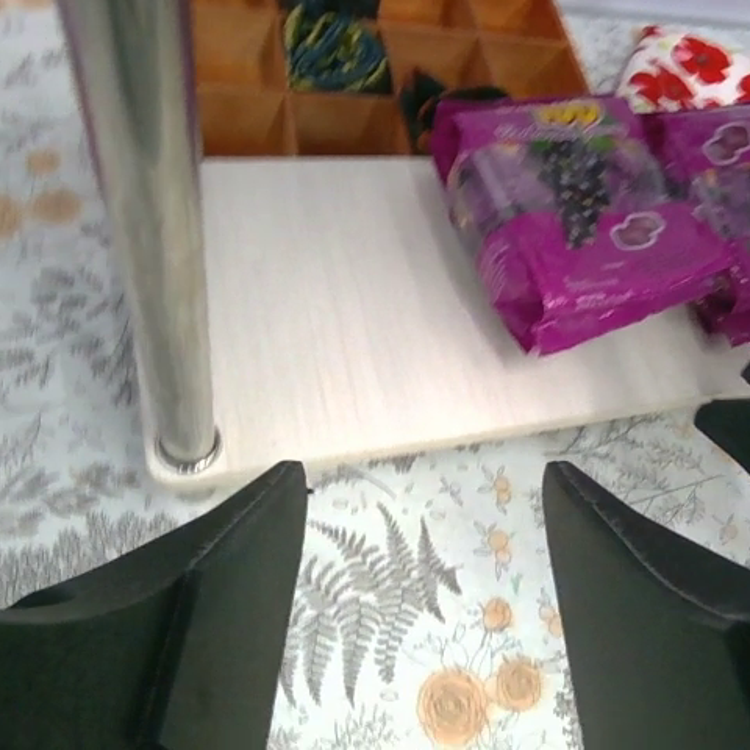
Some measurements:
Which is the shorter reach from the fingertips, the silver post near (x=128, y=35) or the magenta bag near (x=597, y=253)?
The silver post
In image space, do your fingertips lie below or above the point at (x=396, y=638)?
Above
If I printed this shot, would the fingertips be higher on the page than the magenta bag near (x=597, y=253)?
No
